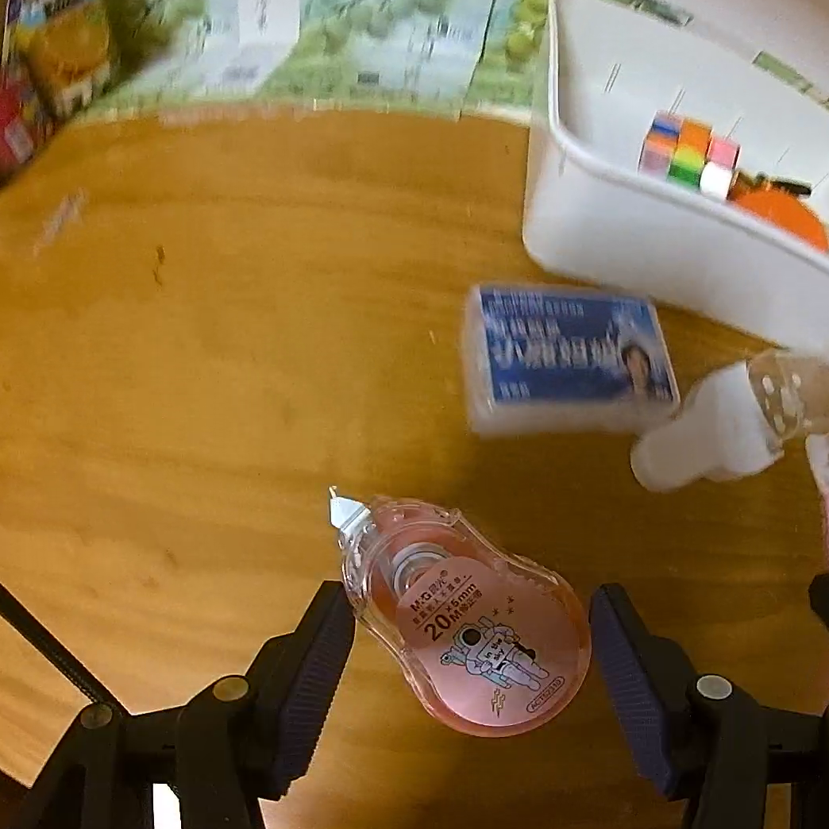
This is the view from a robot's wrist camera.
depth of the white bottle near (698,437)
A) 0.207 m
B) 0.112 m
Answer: A) 0.207 m
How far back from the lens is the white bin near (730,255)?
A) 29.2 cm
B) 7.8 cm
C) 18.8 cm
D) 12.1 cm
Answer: C) 18.8 cm
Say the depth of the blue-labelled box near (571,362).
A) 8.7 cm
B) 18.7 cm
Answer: B) 18.7 cm
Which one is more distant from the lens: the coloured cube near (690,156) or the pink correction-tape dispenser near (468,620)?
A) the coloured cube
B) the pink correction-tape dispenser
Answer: A) the coloured cube
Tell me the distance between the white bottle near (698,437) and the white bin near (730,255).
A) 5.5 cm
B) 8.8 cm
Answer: B) 8.8 cm
